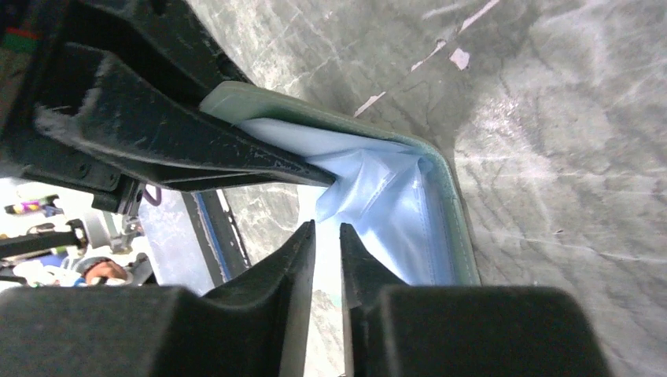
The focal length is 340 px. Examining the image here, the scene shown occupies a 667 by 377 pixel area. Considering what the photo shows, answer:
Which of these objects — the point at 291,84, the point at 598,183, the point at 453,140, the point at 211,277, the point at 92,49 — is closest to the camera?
the point at 92,49

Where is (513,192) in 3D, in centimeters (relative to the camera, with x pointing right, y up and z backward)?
(6.0, -0.2, -11.8)

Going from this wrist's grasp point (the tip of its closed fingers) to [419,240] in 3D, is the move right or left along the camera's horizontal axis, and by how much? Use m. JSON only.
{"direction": "right", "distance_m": 0.038}

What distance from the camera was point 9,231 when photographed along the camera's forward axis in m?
2.085

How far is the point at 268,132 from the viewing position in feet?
0.420

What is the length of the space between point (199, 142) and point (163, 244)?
557 mm

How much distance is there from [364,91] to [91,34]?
105 millimetres

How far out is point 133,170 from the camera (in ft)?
0.389

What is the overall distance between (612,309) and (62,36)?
16.6cm

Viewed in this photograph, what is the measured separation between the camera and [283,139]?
13.4 centimetres

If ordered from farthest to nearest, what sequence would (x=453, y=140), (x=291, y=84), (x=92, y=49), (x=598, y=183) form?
1. (x=291, y=84)
2. (x=453, y=140)
3. (x=598, y=183)
4. (x=92, y=49)

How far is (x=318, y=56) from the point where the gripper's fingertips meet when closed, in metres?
0.092

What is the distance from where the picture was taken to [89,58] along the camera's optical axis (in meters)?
0.077

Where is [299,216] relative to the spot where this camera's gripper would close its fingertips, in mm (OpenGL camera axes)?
(-21, -1, -79)

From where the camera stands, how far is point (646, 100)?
8.7 cm

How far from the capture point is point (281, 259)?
0.098m

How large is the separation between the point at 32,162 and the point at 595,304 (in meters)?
0.161

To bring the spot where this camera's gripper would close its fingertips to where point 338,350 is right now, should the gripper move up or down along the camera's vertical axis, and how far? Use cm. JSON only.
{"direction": "down", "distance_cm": 9.3}

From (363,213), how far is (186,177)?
78mm

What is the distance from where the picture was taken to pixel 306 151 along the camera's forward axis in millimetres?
147

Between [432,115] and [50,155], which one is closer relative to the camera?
[50,155]

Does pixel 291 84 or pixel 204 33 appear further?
pixel 291 84

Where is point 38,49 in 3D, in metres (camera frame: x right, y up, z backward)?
(-0.067, 0.030, -0.075)

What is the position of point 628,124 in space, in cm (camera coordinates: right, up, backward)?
(7.8, 1.7, -9.1)

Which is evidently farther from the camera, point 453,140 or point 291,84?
point 291,84

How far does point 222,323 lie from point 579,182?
0.108 m

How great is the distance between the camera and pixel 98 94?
0.078 m
